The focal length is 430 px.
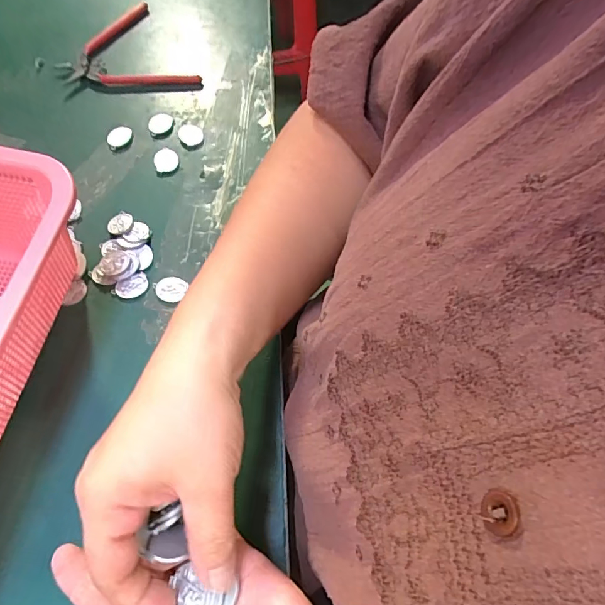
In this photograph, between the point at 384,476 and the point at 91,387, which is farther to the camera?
the point at 91,387

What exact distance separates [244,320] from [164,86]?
0.34 metres

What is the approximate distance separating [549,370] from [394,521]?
3.02 inches

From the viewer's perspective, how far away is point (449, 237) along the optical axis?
0.513 ft

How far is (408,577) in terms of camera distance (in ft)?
0.48

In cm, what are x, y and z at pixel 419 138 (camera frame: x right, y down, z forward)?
(5.1, -7.2, 19.6)

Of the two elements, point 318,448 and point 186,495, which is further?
point 318,448

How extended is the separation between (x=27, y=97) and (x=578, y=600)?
55.0cm

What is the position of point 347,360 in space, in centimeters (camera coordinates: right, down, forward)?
(1.9, 2.5, 18.2)

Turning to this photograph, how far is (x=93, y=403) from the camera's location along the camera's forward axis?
0.29 meters

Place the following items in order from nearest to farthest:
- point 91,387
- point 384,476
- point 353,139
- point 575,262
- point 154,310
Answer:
point 575,262, point 384,476, point 353,139, point 91,387, point 154,310

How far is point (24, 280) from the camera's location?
28.1 cm

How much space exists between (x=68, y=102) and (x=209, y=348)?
0.38 m

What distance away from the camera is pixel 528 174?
145 millimetres

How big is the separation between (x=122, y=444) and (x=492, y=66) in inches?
8.21

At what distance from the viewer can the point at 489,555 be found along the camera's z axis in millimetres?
126

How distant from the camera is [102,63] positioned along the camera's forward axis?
1.482 ft

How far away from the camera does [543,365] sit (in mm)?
133

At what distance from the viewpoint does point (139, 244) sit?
34.3 centimetres

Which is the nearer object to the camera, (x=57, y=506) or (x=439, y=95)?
(x=439, y=95)

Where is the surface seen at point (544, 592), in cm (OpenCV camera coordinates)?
(6.4, 7.7, 11.4)

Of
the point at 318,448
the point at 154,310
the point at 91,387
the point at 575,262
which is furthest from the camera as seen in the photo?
the point at 154,310

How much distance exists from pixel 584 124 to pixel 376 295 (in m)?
0.08
